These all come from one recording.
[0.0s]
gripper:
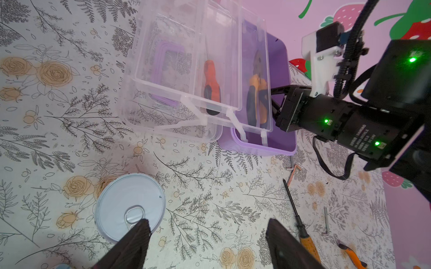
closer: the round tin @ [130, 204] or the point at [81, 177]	round tin @ [130, 204]
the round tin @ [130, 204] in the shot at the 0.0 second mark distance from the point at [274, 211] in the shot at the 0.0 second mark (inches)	11.7
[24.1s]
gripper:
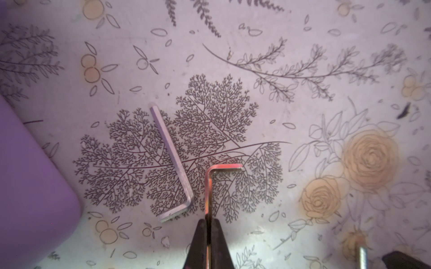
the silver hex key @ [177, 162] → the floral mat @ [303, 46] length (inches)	4.2
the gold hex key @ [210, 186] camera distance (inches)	3.9
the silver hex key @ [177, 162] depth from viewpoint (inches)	3.7
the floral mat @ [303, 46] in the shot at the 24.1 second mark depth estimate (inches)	3.8
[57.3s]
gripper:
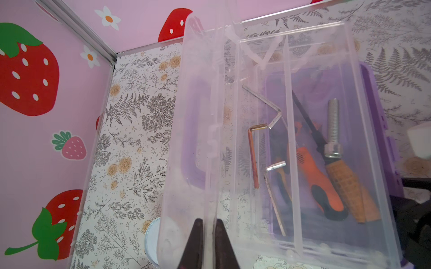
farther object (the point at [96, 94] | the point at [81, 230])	point at [96, 94]
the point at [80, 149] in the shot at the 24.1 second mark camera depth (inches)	3.7
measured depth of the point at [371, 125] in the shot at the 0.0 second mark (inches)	7.3
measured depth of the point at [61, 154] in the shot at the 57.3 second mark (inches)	16.4
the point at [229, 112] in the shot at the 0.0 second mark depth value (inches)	7.6
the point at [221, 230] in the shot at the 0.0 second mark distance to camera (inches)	10.9
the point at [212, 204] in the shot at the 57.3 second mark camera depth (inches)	3.7
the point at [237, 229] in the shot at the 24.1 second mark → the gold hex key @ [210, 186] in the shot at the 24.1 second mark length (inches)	1.3
